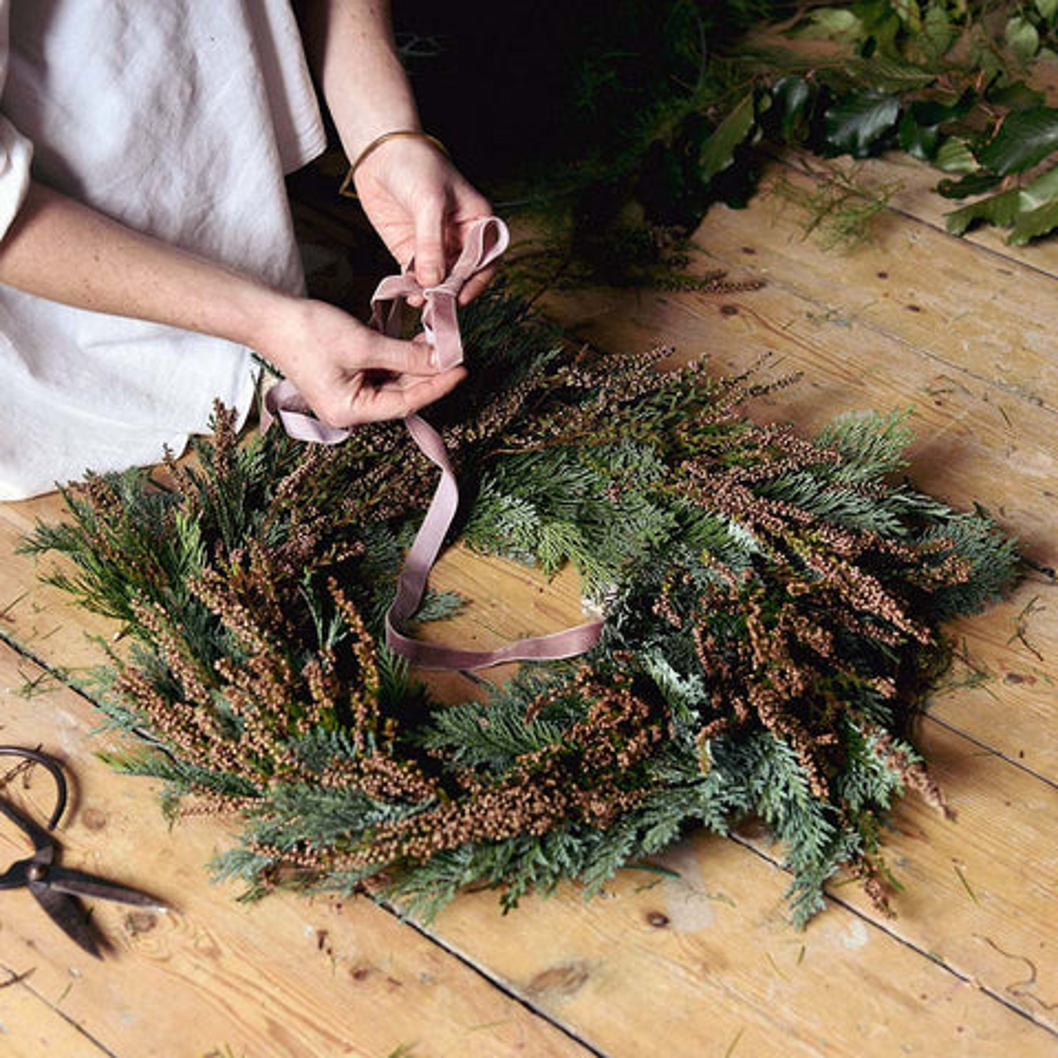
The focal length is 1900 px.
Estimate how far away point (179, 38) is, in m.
1.049
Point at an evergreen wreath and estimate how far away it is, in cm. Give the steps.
Position in the image: (576, 748)
Endpoints: (113, 655), (1006, 583)
Size in the image = √((1006 - 113)² + (655 - 583)²) = 896 px
Physical size ≈ 47.1 cm
Distance from the camera = focal length · physical size / size in the image = 1900 · 47.1 / 896 = 99.9 cm
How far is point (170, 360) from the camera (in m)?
1.152
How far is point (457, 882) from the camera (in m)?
0.921
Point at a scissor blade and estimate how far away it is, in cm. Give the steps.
Position in the image: (98, 889)
Endpoints: (49, 876), (166, 909)
Size in the image = √((166 - 49)² + (909 - 876)²) = 122 px
Physical size ≈ 6.0 cm
Distance from the camera = focal length · physical size / size in the image = 1900 · 6.0 / 122 = 93.4 cm
